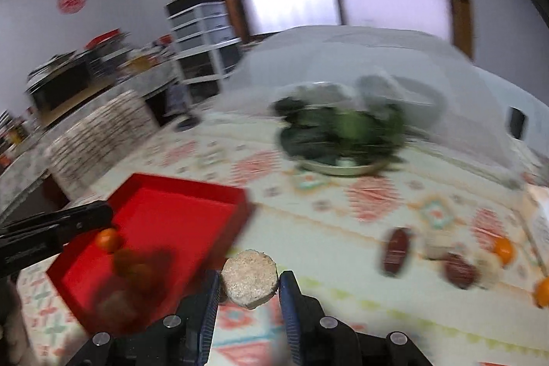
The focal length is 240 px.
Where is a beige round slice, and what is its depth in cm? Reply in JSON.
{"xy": [248, 283], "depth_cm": 11.5}
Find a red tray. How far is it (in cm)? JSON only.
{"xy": [180, 195], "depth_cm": 34.6}
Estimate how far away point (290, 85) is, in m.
0.44
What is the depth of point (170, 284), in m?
0.24
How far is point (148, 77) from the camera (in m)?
1.26
